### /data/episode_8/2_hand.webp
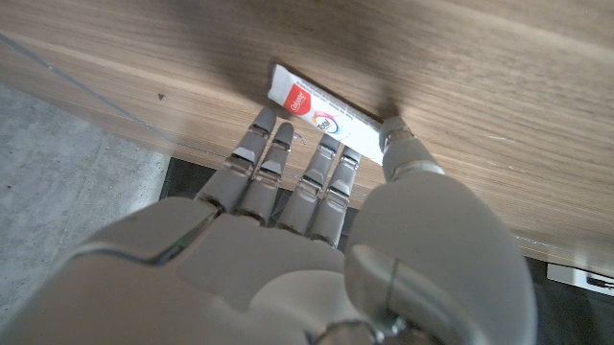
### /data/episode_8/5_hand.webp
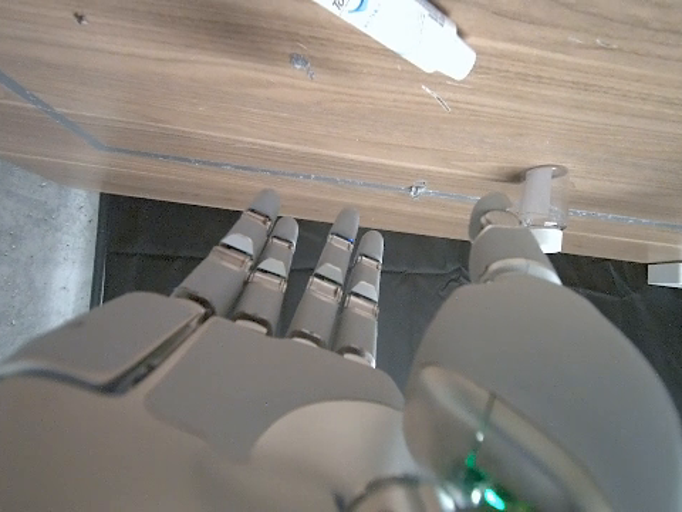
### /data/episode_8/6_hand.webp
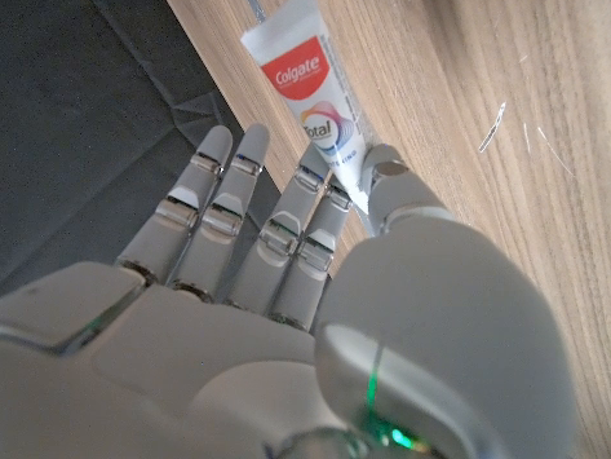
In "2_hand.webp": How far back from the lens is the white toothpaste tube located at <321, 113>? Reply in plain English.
135 mm, roughly.
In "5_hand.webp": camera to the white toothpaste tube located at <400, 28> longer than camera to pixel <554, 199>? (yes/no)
no
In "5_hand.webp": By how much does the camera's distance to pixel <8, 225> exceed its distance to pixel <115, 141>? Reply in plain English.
Approximately 138 mm.
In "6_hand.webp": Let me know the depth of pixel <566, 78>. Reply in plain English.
The depth is 169 mm.
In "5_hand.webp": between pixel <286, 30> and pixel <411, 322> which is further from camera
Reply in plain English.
That's pixel <411, 322>.
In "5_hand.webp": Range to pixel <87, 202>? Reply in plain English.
About 676 mm.
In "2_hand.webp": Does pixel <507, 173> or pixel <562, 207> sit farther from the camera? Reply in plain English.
It would be pixel <562, 207>.
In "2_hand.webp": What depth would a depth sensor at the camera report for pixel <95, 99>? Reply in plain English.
Somewhere near 286 mm.
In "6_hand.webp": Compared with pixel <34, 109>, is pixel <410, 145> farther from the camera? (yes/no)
no
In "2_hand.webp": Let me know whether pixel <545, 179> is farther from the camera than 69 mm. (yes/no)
yes
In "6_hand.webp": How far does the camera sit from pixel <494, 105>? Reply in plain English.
202 mm or so.
